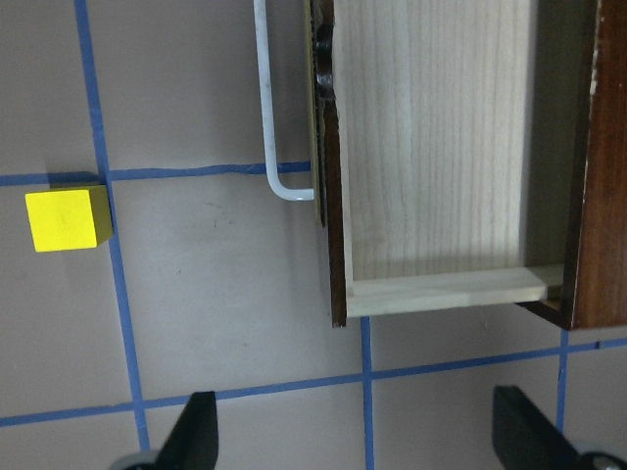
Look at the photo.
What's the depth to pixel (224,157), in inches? Roughly 17.1 inches from the viewpoint.
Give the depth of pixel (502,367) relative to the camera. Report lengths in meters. 0.525 meters.
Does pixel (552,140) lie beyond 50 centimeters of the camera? No.
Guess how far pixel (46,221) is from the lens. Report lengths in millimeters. Around 369 millimeters.
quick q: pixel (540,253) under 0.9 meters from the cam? Yes.
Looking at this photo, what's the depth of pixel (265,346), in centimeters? Roughly 47.4 centimeters.
